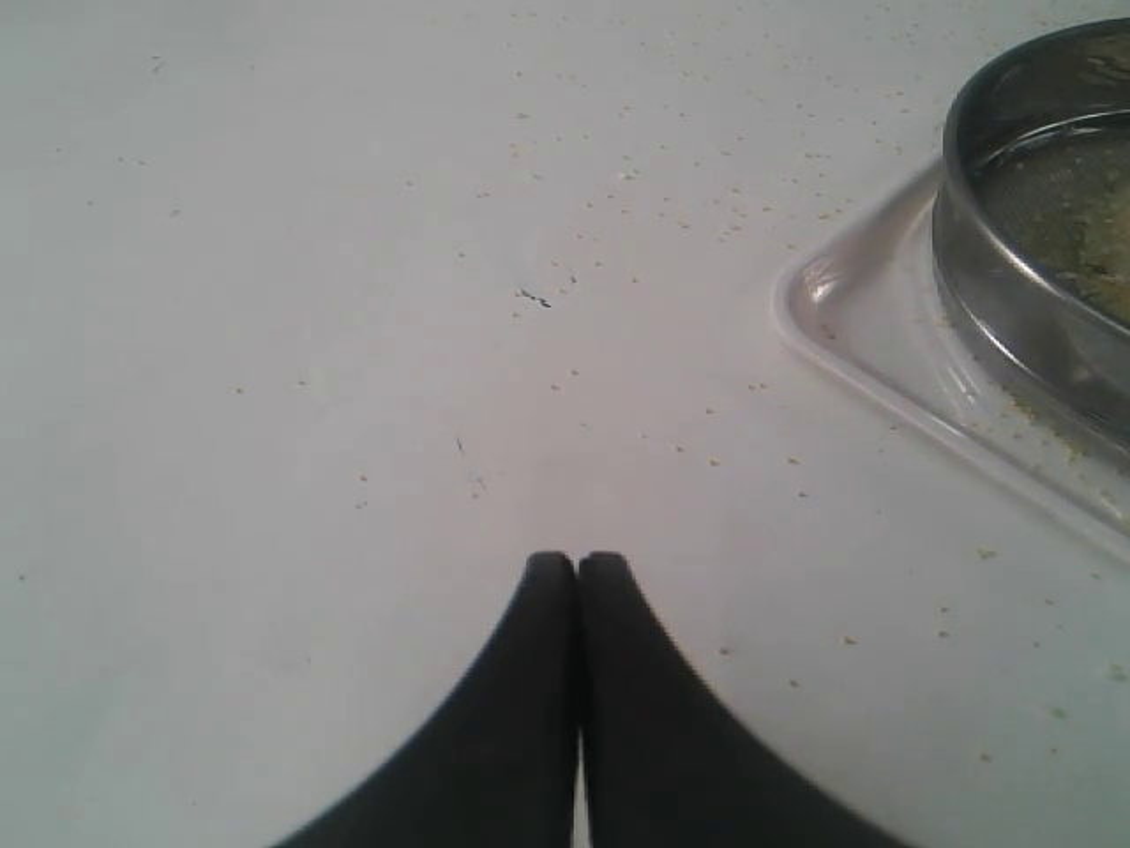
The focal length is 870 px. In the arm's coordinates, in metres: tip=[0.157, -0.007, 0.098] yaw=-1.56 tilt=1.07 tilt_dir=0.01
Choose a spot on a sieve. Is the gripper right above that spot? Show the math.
Sieve: at (1033, 195)
Spot straight below the gripper: (561, 827)
Offset right in the image ≈ 0.177 m
Offset up in the image ≈ 0.217 m
Image right, in the arm's axes = (cos(yaw), sin(yaw)) = (cos(-1.56), sin(-1.56)) = (0.011, -1.000)
Image up, in the arm's axes = (-sin(yaw), cos(yaw)) = (1.000, 0.011)
Move = offset right × image right + offset up × image up = 0.177 × (0.011, -1.000) + 0.217 × (1.000, 0.011) = (0.219, -0.175) m
Goal = tip + move = (0.157, -0.007) + (0.219, -0.175) = (0.376, -0.182) m
Length of the move = √(0.219² + (-0.175)²) = 0.280 m
Lined up (within 0.02 m)? 0.280 ≥ 0.02, so no
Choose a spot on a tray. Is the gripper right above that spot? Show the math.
Tray: at (857, 308)
Spot straight below the gripper: (561, 827)
Offset right in the image ≈ 0.104 m
Offset up in the image ≈ 0.167 m
Image right, in the arm's axes = (cos(yaw), sin(yaw)) = (cos(-1.56), sin(-1.56)) = (0.011, -1.000)
Image up, in the arm's axes = (-sin(yaw), cos(yaw)) = (1.000, 0.011)
Move = offset right × image right + offset up × image up = 0.104 × (0.011, -1.000) + 0.167 × (1.000, 0.011) = (0.168, -0.102) m
Goal = tip + move = (0.157, -0.007) + (0.168, -0.102) = (0.325, -0.109) m
Length of the move = √(0.168² + (-0.102)²) = 0.197 m
Lined up (within 0.02 m)? 0.197 ≥ 0.02, so no
